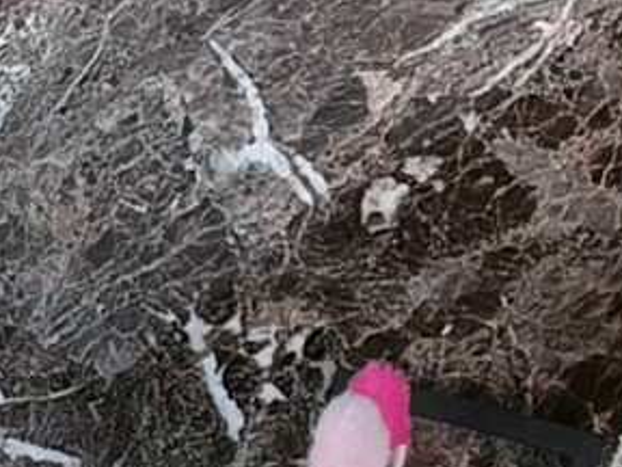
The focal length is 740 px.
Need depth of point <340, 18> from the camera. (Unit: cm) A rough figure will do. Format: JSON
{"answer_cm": 23}

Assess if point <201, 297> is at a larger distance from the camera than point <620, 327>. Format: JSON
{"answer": true}

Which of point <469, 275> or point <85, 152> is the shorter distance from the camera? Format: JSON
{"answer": "point <469, 275>"}

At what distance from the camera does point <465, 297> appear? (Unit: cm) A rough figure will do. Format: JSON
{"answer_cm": 20}

